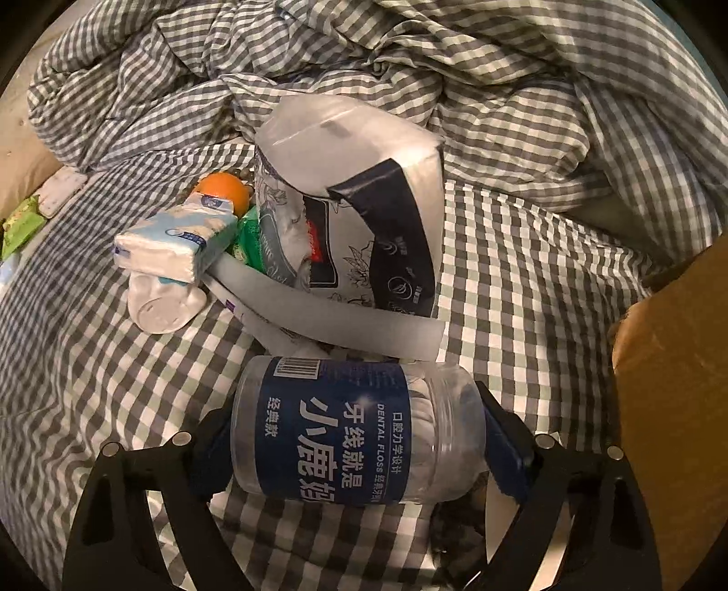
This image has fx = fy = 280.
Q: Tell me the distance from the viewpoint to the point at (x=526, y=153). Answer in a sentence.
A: The camera is 21.7 cm from the point at (x=526, y=153).
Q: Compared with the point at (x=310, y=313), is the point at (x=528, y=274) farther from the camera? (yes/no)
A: Yes
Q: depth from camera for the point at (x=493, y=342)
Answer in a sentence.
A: That's 16.9 cm.
